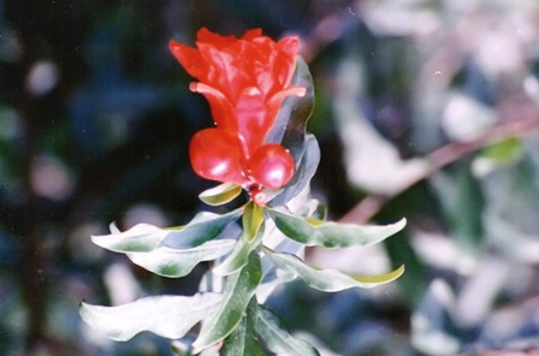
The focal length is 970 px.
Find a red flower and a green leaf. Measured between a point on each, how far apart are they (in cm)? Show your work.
Red flower: pixel (241, 106), depth: about 30.2 cm
Green leaf: pixel (167, 236), depth: about 31.1 cm
Gap in the image plane: about 4.7 cm
Depth gap = 31.1 - 30.2 = 0.9 cm
Distance = sqrt(gap in the image plane^2 + depth gap^2) = sqrt(4.7^2 + 0.9^2) = 4.8 cm
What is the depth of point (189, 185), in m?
0.334
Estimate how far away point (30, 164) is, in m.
0.337
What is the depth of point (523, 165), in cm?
33.2
